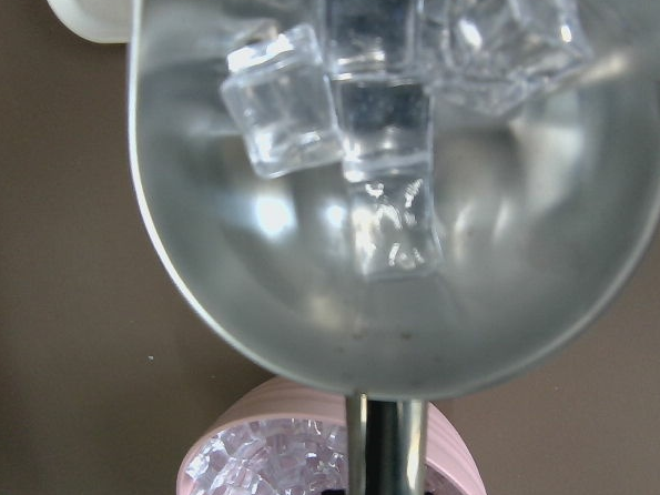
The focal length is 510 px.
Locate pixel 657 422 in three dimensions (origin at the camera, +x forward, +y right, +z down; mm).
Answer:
(331, 212, 113)

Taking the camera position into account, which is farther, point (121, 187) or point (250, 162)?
point (121, 187)

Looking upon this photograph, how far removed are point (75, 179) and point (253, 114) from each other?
12.23 inches

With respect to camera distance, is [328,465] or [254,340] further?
[328,465]

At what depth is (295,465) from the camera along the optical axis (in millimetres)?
345

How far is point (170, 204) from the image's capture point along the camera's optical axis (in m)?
0.096

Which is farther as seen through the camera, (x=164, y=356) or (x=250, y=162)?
(x=164, y=356)

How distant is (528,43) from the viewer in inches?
3.51

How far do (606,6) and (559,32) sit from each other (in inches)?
0.49

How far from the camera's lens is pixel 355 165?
94 mm

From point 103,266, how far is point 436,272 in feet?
1.157

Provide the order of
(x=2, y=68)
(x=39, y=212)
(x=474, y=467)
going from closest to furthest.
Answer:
(x=474, y=467)
(x=2, y=68)
(x=39, y=212)

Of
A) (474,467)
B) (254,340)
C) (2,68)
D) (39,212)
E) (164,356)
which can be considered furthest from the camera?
(164,356)

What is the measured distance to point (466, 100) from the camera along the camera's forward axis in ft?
0.308

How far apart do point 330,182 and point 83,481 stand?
1.804ft

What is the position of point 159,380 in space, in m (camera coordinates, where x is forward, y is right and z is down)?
(0.431, -0.143, 0.111)

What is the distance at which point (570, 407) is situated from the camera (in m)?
0.341

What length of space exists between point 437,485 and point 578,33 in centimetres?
28.7

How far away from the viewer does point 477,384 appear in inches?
3.24

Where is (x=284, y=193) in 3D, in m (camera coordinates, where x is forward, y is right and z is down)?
(0.100, -0.009, -0.010)

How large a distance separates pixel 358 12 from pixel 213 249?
51mm

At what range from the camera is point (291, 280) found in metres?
0.097

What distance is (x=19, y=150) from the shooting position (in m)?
0.360
